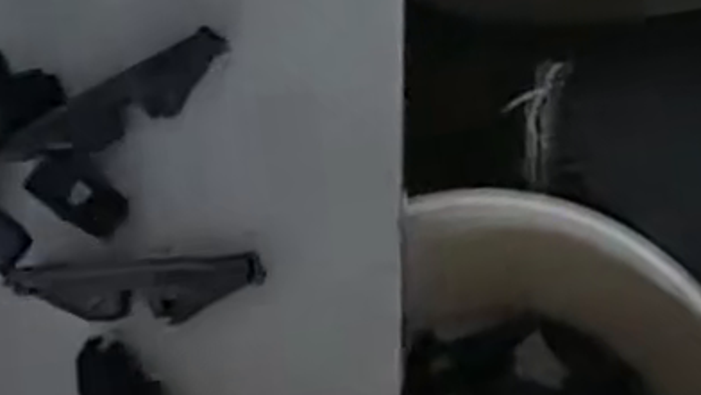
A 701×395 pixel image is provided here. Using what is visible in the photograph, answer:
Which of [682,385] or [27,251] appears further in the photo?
[682,385]

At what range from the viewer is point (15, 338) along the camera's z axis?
395 mm

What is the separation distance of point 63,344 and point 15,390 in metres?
0.021

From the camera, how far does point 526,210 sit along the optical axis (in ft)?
1.937

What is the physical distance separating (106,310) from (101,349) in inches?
0.49

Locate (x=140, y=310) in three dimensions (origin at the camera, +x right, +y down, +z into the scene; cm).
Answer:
(-6.7, 3.6, 38.0)

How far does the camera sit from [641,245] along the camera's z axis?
0.572 metres

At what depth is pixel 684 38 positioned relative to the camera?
59.2 cm

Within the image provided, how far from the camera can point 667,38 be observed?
0.597m

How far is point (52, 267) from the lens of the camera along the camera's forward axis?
15.22 inches

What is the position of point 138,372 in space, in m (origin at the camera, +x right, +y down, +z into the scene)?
(-0.065, 0.054, 0.367)

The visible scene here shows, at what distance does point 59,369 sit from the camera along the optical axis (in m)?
0.397

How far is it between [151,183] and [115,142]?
1.9cm

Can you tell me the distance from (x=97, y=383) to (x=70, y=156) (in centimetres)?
8.0

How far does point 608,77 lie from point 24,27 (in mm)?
314

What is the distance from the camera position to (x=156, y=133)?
0.398 m

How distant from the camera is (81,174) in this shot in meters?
0.395

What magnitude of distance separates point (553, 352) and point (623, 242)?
33.2 cm

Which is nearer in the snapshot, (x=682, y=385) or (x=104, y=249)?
(x=104, y=249)

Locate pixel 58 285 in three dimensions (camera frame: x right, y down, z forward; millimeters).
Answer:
(-92, 27, 376)
